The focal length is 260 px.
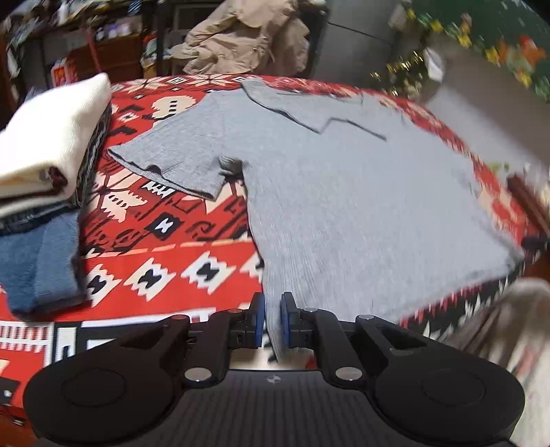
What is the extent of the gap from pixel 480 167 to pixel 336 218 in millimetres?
494

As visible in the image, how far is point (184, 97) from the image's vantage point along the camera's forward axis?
0.360 m

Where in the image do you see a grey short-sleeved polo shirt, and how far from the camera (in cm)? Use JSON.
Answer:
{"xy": [344, 193], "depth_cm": 26.0}

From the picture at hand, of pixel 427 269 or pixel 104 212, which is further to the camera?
pixel 427 269

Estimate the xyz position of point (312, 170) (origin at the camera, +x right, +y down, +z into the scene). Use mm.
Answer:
(43, -79, 275)

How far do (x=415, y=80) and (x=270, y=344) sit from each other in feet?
5.533

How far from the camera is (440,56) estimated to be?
35.94 inches

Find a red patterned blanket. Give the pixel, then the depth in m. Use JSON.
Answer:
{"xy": [165, 248], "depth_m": 0.187}

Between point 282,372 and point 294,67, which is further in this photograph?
point 294,67

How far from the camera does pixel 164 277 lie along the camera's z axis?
17.1 cm

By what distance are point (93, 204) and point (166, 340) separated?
0.635 ft

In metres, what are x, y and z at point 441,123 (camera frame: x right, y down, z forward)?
(0.478, -0.336, 0.558)

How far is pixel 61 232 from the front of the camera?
0.488 feet

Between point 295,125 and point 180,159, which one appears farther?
point 295,125

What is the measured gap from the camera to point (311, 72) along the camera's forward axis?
1393 millimetres

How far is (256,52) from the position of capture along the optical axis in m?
0.790

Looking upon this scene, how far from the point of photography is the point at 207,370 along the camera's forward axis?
0.204 feet

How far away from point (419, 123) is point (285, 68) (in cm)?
80.1

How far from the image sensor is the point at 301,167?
27.4cm
